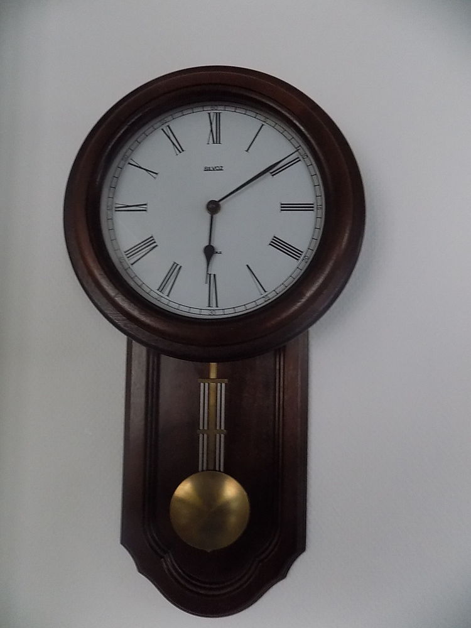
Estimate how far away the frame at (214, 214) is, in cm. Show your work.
Opposite edges: (63, 214), (366, 214)
Actual size ≈ 32.9 cm
Apparent size = 366 - 63 = 303 px
Focal length ≈ 420 px
Depth = focal length × actual size / apparent size = 420 × 32.9 / 303 = 45.6 cm
